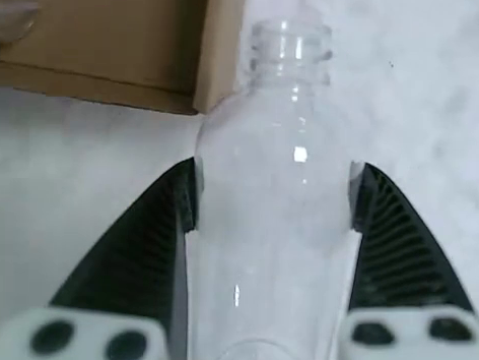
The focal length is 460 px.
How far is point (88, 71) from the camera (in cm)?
19.9
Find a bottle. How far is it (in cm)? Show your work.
Position in the image: (274, 160)
Edges: (198, 195), (349, 200)
Span in the image = sqrt((349 - 198)**2 + (200 - 195)**2) = 151 px
Physical span ~ 4.2 cm
Distance = focal length * physical span / span in the image = 460 * 4.2 / 151 = 12.8 cm
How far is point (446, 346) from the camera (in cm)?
7.3
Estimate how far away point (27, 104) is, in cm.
20.9
